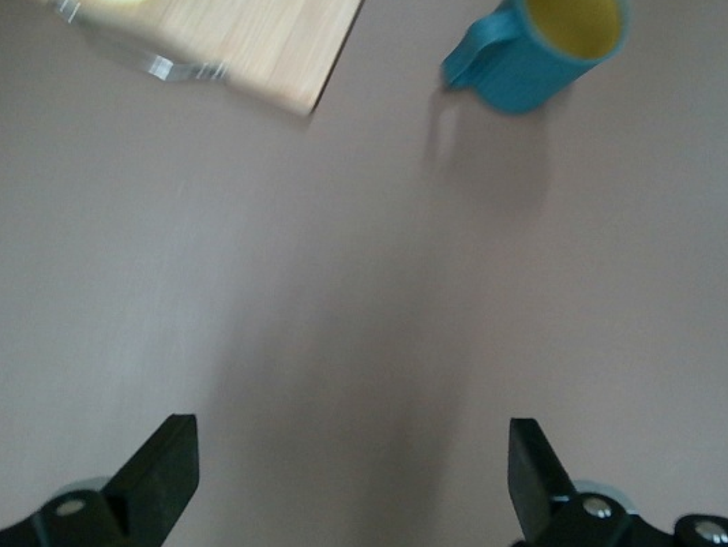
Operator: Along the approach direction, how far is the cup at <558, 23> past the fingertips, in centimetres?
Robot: 26.8
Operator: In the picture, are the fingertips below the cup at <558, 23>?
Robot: yes
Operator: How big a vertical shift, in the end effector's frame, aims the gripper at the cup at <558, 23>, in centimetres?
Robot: 20.0 up
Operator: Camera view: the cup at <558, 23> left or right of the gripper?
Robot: right
